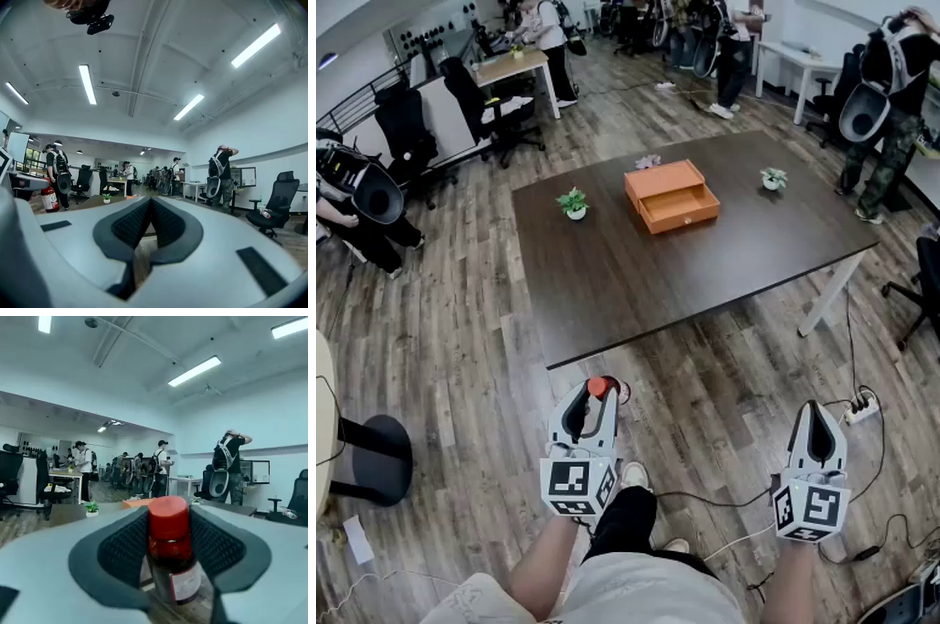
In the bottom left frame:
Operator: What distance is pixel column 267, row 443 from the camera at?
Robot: About 234.8 cm from the camera.
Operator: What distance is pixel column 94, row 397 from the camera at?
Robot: About 281.2 cm from the camera.
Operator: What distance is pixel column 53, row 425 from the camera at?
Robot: About 439.9 cm from the camera.
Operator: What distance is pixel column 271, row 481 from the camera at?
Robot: About 239.5 cm from the camera.
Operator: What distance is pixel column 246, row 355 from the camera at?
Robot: About 179.5 cm from the camera.
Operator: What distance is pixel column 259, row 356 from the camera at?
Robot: About 170.5 cm from the camera.
